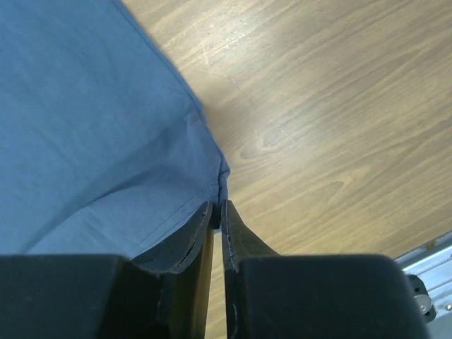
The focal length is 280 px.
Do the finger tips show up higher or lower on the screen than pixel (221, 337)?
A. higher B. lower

A.

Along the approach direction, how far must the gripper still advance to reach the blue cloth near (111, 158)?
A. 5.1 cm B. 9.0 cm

B.

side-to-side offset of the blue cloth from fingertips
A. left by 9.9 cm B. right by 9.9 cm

A.

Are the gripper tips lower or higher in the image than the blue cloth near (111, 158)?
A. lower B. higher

A.

